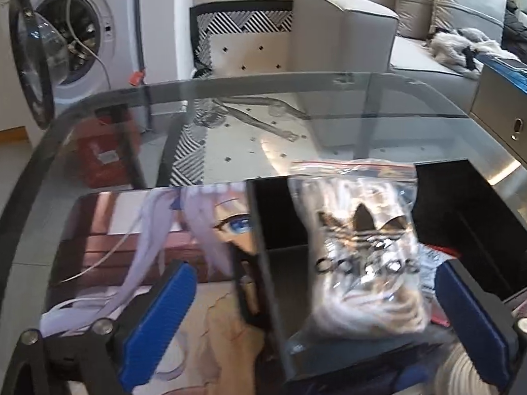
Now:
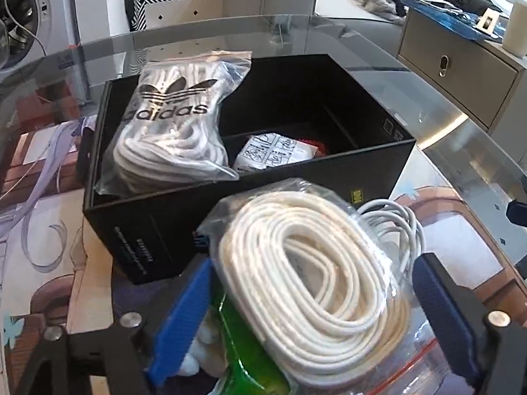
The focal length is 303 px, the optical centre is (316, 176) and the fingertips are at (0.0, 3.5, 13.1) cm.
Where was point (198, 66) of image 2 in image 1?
[369, 185]
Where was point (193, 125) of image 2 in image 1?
[405, 285]
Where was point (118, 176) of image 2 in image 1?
[314, 332]
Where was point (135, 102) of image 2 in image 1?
[321, 239]
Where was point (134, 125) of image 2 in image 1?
[336, 280]
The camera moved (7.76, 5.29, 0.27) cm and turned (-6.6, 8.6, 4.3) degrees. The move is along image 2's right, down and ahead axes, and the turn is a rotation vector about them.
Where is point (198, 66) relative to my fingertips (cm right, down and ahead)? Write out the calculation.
Same point in image 1: (369, 185)
Lens distortion: too large to triangulate
Depth by eye ≈ 16.7 cm
Right of the camera ≈ -7.2 cm
Down from the camera ≈ -6.7 cm
From the fingertips = (right, down, depth) - fingertips = (-7.2, -6.7, 16.7) - (0.0, 3.5, 13.1) = (-7.2, -10.2, 3.6) cm
If I closed now, would that point be between the fingertips? no
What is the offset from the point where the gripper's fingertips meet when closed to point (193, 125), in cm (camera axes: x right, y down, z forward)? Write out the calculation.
Same point in image 1: (405, 285)
Lens distortion: too large to triangulate
Depth by eye ≈ 12.7 cm
Right of the camera ≈ -5.5 cm
Down from the camera ≈ -2.3 cm
From the fingertips = (right, down, depth) - fingertips = (-5.5, -2.3, 12.7) - (0.0, 3.5, 13.1) = (-5.5, -5.8, -0.4) cm
If I closed now, would that point be between the fingertips? no
